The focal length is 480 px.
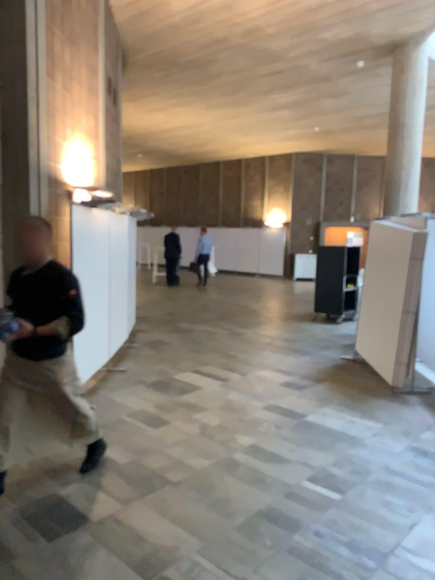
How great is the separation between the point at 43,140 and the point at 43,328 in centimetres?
223

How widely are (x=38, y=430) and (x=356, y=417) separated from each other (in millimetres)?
2800

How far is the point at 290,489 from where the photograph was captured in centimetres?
321

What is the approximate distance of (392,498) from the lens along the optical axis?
312 cm

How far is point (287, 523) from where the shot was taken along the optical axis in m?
2.84

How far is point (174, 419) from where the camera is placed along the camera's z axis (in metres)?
4.32

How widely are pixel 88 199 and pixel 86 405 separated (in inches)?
89.6

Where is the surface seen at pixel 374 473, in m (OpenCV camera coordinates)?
(1.12, 1.33, 3.44)

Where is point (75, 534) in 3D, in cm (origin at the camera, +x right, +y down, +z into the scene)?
(-80, 138, 268)

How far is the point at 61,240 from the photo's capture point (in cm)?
479

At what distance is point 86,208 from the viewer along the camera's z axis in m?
4.97

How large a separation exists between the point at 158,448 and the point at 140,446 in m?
0.15

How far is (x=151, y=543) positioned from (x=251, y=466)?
1.06 metres

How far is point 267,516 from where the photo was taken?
9.53ft

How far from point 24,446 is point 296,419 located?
238cm

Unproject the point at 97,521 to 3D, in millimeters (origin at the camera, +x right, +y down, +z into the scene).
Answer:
(-710, 1365, 2809)

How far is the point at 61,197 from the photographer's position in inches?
186

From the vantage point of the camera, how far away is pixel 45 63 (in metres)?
4.25
